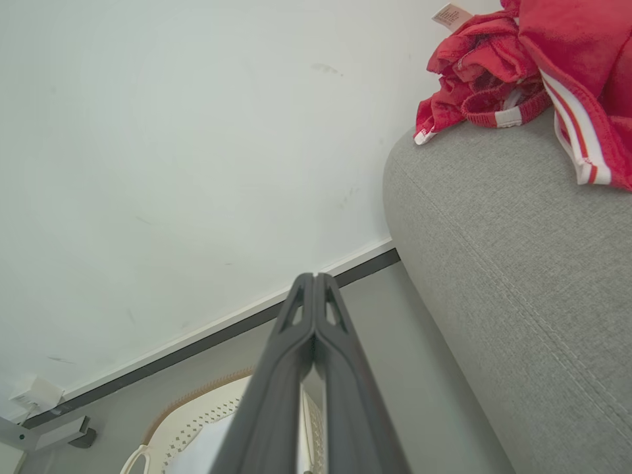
**Question:** What's the distance to the seat at pixel 557,296 from the camera position in cm? Just the number.
**Answer:** 19.1

**Question:** What's the distance to the surface at 292,127 from the camera position in cm? Just the number.
**Answer:** 56.8

**Question:** What's the distance to the surface at 571,187 from the camera position in cm? Just the number.
**Answer:** 22.3

